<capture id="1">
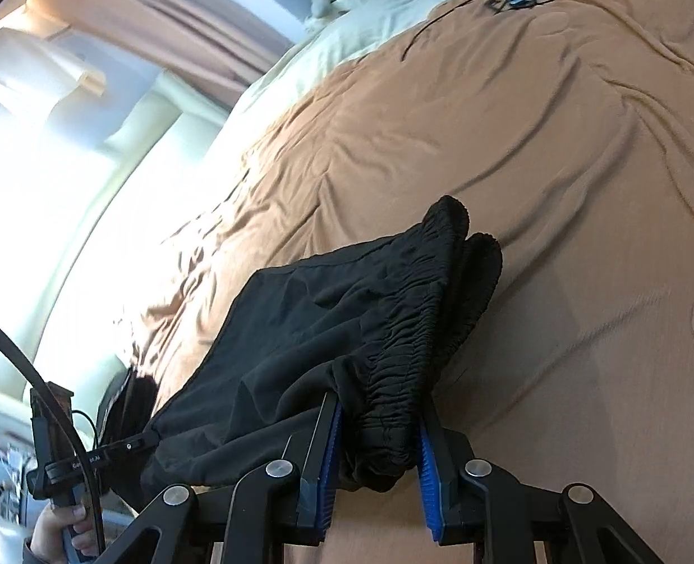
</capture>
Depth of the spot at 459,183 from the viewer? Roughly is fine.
288 mm
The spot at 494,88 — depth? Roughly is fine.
312 mm
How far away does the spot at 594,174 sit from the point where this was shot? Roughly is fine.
187 mm
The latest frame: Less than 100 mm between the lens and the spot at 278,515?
yes
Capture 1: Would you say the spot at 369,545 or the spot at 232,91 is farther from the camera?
the spot at 232,91
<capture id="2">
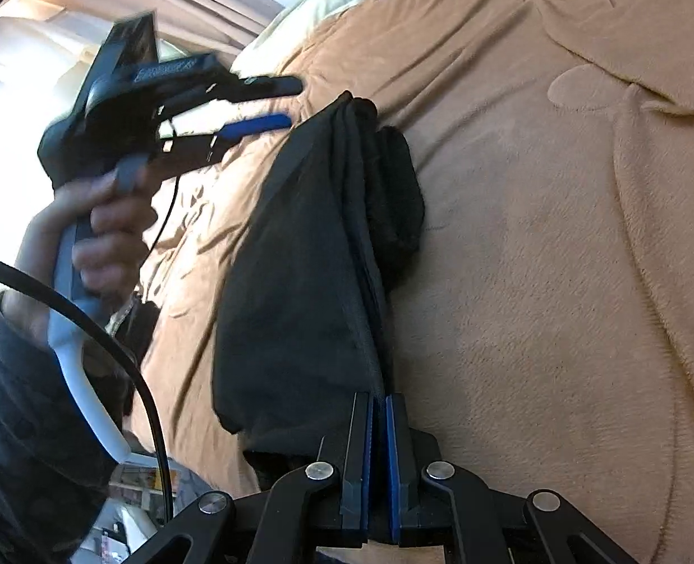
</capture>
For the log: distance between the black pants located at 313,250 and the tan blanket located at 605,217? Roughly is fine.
141 mm
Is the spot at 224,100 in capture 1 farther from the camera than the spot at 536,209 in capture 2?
yes
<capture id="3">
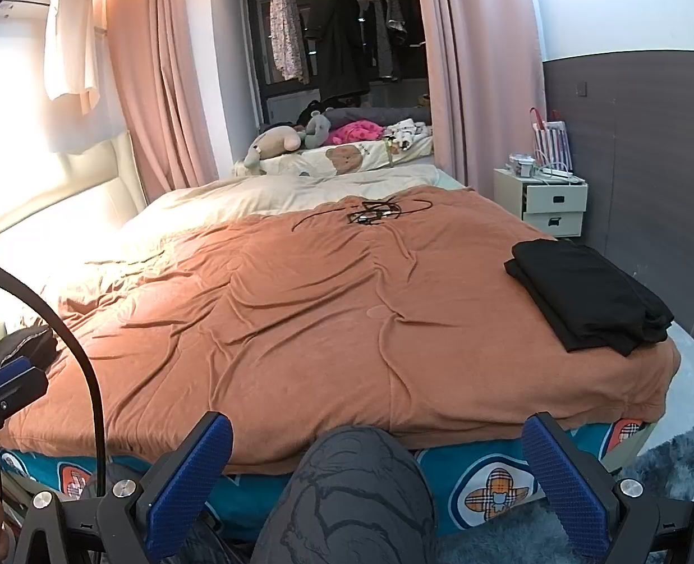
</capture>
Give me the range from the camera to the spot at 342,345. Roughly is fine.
469 mm
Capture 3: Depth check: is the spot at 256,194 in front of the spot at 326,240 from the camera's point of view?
no
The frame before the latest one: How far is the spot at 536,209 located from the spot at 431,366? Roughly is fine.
91 mm
